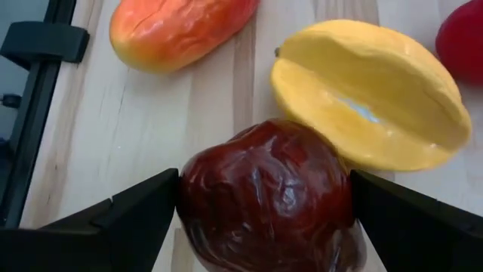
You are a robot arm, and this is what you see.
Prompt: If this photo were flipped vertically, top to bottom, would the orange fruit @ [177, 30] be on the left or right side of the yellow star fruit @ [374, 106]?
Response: left

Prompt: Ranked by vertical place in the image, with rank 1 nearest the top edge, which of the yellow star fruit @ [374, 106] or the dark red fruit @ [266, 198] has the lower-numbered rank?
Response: the yellow star fruit

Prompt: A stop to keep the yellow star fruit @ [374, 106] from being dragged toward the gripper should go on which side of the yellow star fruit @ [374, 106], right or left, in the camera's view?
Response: left

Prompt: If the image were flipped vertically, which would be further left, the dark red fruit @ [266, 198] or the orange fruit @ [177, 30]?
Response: the orange fruit

